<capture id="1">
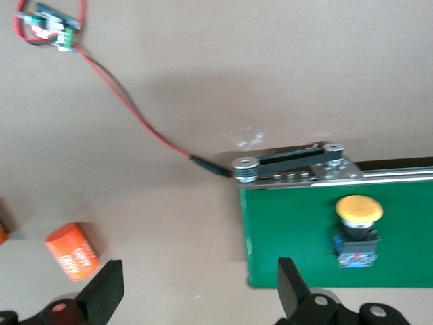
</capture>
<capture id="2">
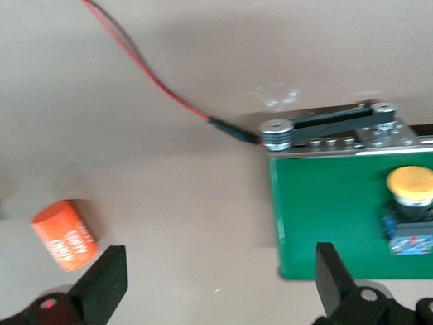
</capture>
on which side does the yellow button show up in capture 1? right
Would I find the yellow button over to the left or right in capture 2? right
